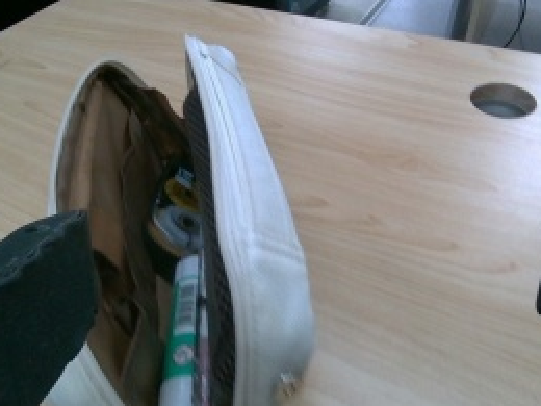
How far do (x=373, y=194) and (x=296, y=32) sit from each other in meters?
0.244

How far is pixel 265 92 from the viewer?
1.298ft

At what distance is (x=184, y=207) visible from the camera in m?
0.257

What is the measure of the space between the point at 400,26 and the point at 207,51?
175.4 cm

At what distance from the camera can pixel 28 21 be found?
0.548 metres

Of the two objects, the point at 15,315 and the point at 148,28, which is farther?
the point at 148,28

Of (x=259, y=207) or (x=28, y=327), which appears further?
(x=259, y=207)

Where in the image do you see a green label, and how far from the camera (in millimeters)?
(179, 357), 191 millimeters

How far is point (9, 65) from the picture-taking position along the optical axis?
0.475 m

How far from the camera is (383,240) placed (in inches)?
10.83

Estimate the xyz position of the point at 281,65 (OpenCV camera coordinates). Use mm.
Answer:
(11, -130, 424)

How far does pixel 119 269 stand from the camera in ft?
0.643

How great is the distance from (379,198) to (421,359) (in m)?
0.109

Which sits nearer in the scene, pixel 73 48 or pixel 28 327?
pixel 28 327

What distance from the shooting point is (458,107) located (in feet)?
1.170

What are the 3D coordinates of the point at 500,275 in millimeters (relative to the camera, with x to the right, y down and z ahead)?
(129, 41, 250)

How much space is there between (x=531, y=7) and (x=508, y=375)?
6.417ft

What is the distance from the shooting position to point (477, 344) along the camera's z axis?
0.226m
